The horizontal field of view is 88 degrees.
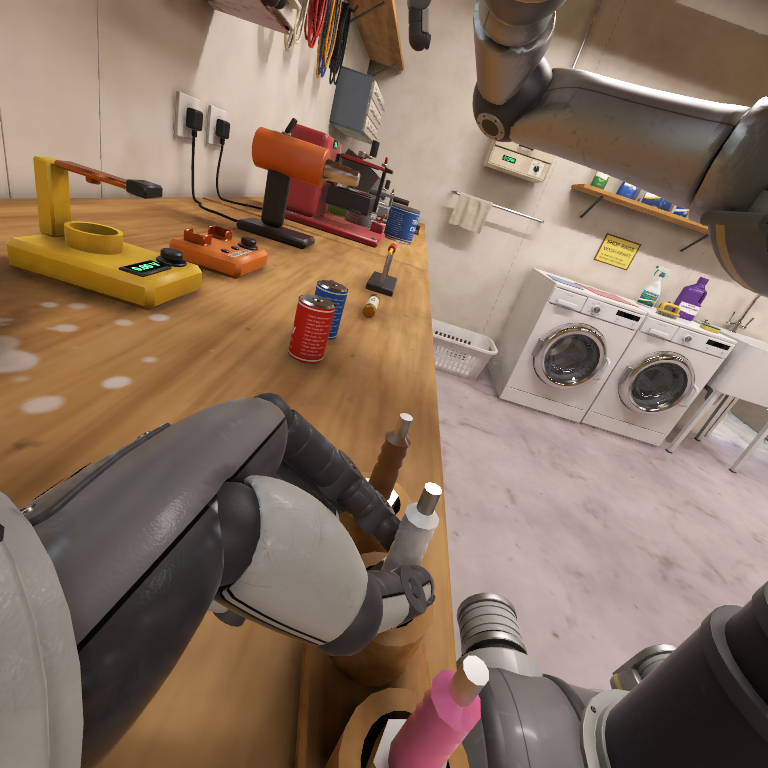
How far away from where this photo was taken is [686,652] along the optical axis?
1.300 ft

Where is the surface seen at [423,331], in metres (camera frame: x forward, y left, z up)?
(0.580, -0.058, 0.077)

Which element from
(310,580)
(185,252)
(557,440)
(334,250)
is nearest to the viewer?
(310,580)

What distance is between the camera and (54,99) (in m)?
0.587

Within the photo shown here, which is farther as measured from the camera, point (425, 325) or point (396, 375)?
point (425, 325)

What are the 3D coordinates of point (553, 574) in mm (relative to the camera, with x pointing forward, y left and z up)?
(1476, -633, -711)

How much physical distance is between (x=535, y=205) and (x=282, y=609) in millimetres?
3135

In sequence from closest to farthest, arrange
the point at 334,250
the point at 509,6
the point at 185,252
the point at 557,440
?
the point at 509,6 → the point at 185,252 → the point at 334,250 → the point at 557,440

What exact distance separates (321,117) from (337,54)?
13.52 inches

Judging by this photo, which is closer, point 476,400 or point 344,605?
point 344,605

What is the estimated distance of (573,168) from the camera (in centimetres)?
261.9

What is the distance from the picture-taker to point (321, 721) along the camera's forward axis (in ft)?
0.434

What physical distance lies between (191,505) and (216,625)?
0.415 ft

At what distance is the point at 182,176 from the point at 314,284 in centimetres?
59.7

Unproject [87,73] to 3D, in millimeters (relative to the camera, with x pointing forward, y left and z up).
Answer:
(626, 470, 492)

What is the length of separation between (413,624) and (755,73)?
3.640 metres

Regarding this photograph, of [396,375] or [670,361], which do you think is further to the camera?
[670,361]

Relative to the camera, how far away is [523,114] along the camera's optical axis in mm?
461

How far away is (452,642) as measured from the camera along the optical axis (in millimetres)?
182

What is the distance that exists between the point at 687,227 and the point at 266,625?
3.533 meters

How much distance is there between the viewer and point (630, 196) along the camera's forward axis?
8.298 feet

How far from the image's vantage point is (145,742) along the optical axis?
4.84 inches

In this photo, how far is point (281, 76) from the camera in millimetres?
1312
